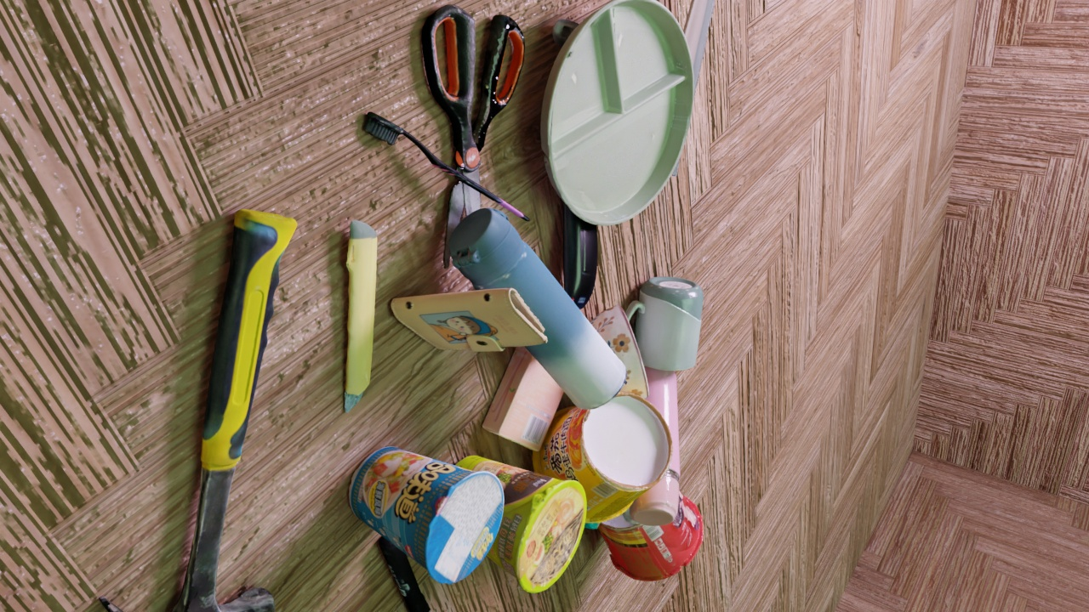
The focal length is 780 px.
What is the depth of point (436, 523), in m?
0.629
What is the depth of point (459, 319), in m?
0.663
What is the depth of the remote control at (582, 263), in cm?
84.0
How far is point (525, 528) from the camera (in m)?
0.720
